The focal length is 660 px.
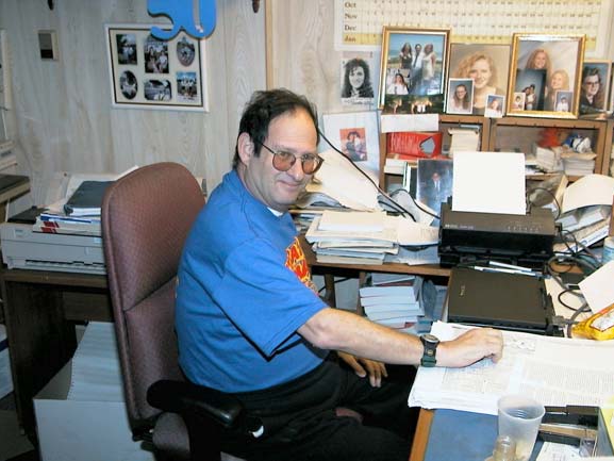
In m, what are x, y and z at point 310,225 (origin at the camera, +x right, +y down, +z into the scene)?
(0.01, -0.02, 2.20)

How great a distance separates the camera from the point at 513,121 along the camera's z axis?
2.26 meters

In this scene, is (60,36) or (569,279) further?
(60,36)

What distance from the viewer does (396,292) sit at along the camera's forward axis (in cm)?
214

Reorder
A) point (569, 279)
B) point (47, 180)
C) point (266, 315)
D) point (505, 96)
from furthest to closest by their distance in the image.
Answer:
1. point (47, 180)
2. point (505, 96)
3. point (569, 279)
4. point (266, 315)

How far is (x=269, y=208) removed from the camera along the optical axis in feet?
5.13

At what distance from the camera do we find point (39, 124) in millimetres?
2653

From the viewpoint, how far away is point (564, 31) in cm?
226

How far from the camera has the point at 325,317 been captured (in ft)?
4.34

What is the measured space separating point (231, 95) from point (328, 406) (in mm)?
1347

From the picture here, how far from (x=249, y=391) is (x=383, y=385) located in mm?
440

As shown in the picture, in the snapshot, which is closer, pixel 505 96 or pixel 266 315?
pixel 266 315

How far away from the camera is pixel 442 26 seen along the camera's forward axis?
234 centimetres

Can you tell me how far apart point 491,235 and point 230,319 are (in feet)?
2.79

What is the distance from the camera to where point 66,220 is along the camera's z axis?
2.14 meters

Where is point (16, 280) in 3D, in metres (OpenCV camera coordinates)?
(-0.96, 0.17, 2.19)

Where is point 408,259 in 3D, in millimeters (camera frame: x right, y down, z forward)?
(307, 87, 2004)

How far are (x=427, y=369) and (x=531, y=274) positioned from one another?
2.10 ft

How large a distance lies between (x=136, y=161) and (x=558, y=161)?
1602 mm

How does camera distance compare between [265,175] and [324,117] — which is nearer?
[265,175]

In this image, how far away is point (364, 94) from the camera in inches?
96.8

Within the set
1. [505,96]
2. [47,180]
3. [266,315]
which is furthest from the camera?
[47,180]

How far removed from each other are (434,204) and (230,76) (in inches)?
35.5
